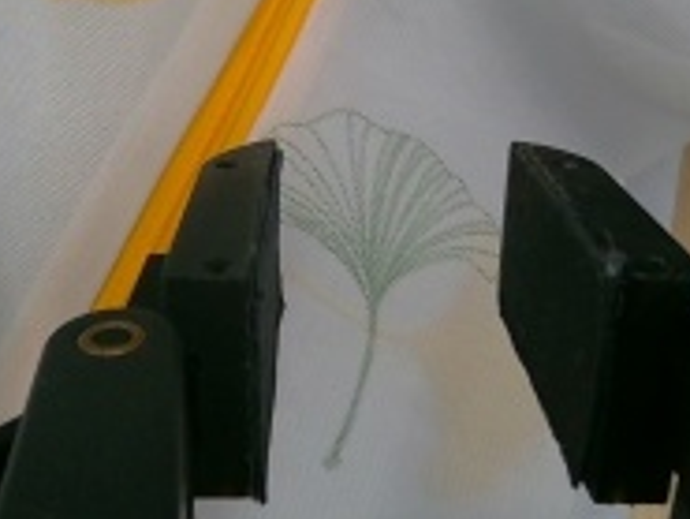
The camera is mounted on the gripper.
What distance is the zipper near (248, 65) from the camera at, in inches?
6.9 inches

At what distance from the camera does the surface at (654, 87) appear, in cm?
20.9 centimeters

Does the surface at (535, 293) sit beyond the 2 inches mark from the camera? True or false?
true

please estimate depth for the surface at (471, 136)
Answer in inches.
7.5 inches

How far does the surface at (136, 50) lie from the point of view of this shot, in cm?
16.7 centimeters

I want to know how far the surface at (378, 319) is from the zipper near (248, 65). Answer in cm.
6.2 centimeters

